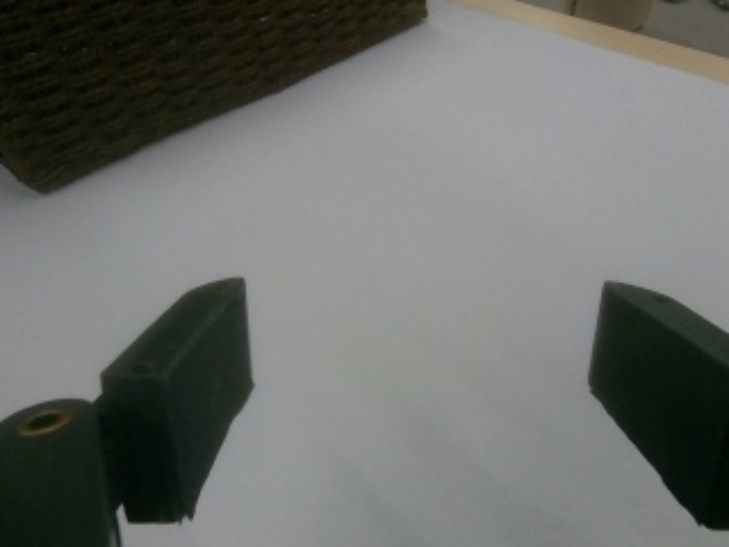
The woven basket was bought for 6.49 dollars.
Looking at this photo, what's the depth of the surface at [452, 245] in centimetres? A rough figure will do. Don't use digits.
Answer:
twenty-seven centimetres
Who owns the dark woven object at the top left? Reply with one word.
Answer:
Unknown
the surface at [363, 468] vs the surface at [329, 201], which is further away
Answer:
the surface at [329, 201]
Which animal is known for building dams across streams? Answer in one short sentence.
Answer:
Beavers are known for building dams across streams.
For this image, determine the depth of the surface at [112, 185]. In centimetres, please. A rough figure will do. Don't use digits.
Answer:
thirty-three centimetres
At what distance from the camera does the white tabletop at [463, 172] appear in centimetres? A rough figure will do. Don't use digits.
Answer:
thirty-one centimetres
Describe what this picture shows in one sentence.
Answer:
Two dark gripper fingers reach over a plain white surface, with part of a dark brown woven basket at the top left and a light wooden edge at the top right.
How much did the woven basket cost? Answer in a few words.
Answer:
6.49 dollars
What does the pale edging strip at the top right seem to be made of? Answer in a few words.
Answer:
Light-coloured wood
